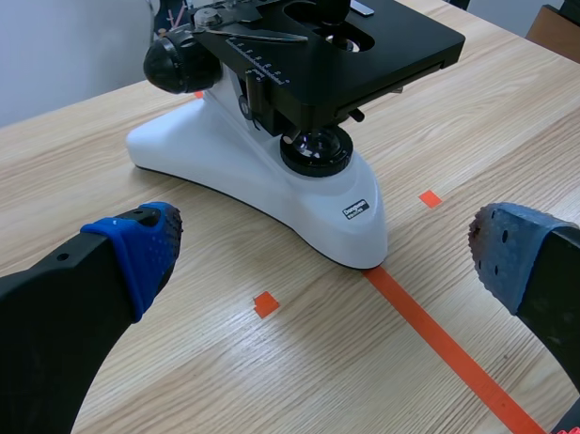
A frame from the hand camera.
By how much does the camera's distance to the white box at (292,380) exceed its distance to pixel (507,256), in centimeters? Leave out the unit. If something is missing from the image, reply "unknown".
unknown
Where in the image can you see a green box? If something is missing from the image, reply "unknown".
unknown
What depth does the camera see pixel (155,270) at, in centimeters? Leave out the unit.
10.3
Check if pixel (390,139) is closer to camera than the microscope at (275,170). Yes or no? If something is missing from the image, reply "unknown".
no
